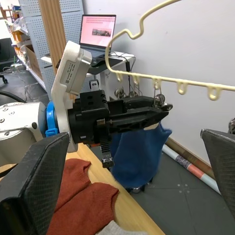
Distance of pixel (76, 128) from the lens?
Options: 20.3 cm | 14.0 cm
20.3 cm
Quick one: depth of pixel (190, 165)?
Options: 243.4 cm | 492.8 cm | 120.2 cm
120.2 cm
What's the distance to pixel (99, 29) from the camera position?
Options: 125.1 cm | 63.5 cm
125.1 cm
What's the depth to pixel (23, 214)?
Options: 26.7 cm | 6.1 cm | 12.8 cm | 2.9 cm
6.1 cm
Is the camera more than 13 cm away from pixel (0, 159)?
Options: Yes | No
Yes
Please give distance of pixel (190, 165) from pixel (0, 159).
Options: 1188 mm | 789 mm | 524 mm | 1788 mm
1188 mm
